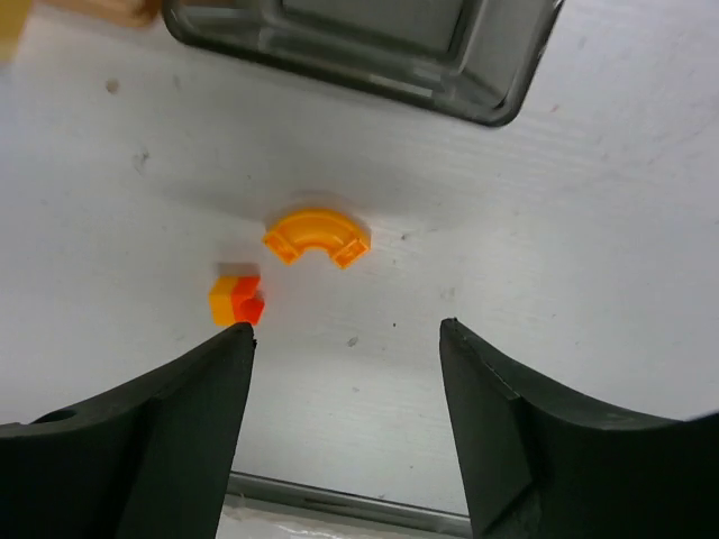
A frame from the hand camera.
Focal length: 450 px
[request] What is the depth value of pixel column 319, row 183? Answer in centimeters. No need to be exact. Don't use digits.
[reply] eighteen centimetres
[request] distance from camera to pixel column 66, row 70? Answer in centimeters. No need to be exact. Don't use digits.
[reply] sixteen centimetres
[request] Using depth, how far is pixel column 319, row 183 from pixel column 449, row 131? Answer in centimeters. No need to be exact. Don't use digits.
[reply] five centimetres
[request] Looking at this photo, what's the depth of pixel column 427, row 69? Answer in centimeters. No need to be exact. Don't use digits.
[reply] fifteen centimetres
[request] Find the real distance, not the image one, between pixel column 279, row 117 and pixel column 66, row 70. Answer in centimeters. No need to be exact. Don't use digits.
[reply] eight centimetres
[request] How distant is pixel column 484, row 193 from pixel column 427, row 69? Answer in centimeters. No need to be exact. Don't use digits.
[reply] five centimetres
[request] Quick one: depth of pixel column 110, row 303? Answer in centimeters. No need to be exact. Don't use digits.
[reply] twenty-one centimetres
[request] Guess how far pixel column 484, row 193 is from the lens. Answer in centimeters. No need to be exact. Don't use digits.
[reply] seventeen centimetres
